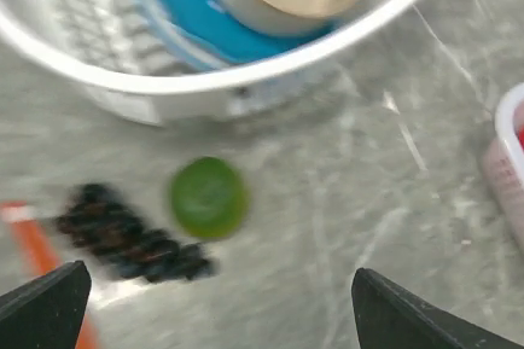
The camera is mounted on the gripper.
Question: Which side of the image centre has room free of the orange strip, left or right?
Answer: Right

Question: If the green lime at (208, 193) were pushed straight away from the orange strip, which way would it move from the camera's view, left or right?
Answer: Right

